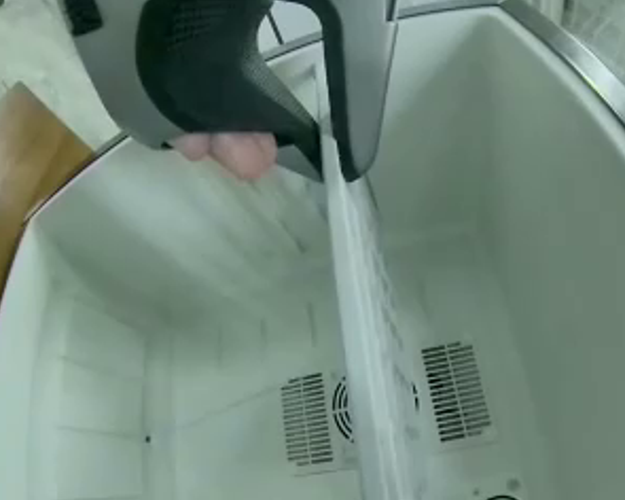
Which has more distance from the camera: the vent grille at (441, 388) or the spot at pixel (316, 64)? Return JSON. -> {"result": "vent grille at (441, 388)"}
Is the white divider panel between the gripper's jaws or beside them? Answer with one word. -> Between
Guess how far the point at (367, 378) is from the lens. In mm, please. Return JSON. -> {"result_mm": 99}
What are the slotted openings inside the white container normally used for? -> They normally let air pass through.
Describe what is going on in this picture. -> A grey and black gripper is holding the top edge of a thin white panel that stands upright inside a deep white bin-like container. Slotted vents and a round grille can be seen low down inside the container, on either side of the panel. Part of a brown wooden surface shows outside the container on the left.
